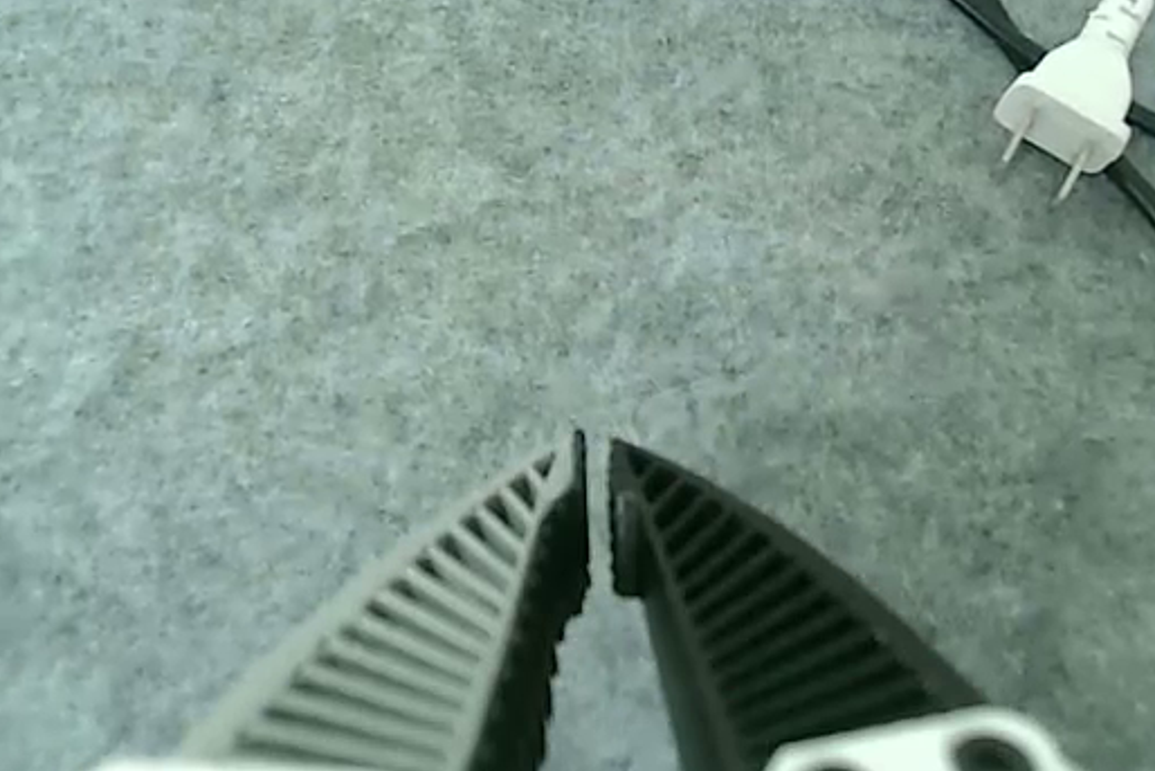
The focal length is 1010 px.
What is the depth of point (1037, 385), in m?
0.189
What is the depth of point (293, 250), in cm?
20.5
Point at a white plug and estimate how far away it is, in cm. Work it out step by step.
Location: (1070, 100)
Edge pixels: (1052, 52), (1129, 133)
Apparent span = √((1129 - 1052)² + (133 - 52)²) = 112 px
Real span ≈ 2.2 cm
Distance from the camera = focal length · real span / apparent span = 1010 · 2.2 / 112 = 19.8 cm
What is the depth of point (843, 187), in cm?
20.8
